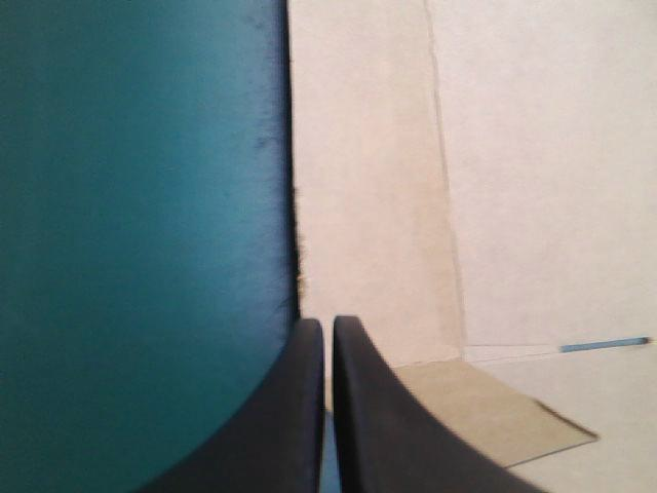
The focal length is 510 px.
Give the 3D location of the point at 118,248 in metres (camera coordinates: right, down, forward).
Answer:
(-0.111, 0.014, 0.274)

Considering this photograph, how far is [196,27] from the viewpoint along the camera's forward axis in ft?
1.030

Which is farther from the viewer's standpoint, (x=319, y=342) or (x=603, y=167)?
(x=603, y=167)

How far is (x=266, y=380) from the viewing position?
0.088 metres

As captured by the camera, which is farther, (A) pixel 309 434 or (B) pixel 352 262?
(B) pixel 352 262

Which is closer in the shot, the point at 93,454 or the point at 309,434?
the point at 309,434

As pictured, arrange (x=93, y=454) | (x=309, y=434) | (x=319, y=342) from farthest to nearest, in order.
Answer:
1. (x=93, y=454)
2. (x=319, y=342)
3. (x=309, y=434)

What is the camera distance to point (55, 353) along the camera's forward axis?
25.7 centimetres

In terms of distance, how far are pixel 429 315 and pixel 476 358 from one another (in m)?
0.036

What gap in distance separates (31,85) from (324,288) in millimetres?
202

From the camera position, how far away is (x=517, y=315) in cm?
30.2

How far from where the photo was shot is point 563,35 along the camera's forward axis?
1.138ft

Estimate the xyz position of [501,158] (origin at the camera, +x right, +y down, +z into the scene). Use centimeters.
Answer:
(11.1, -3.9, 32.0)

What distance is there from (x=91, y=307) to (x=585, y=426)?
281 mm

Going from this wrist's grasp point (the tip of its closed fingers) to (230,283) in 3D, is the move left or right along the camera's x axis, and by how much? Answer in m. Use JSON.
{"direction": "left", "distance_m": 0.053}

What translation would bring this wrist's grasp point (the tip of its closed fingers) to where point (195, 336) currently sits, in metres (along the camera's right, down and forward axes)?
(-0.070, 0.030, 0.151)

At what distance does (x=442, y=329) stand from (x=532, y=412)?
2.66 inches

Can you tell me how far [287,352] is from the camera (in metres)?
0.097

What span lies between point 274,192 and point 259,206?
1.2 cm

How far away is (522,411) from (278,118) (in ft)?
0.722

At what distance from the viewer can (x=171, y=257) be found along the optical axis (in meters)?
0.279

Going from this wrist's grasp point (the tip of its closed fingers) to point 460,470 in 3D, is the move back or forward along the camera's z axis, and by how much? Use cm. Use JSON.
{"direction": "back", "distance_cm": 5.9}

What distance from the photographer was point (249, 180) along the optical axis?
296 mm

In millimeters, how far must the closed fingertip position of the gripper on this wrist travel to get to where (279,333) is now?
164

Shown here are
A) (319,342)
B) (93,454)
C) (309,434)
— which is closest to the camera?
(309,434)

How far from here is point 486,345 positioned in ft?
0.968

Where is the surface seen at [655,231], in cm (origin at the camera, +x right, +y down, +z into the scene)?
(21.0, 0.7, 32.5)
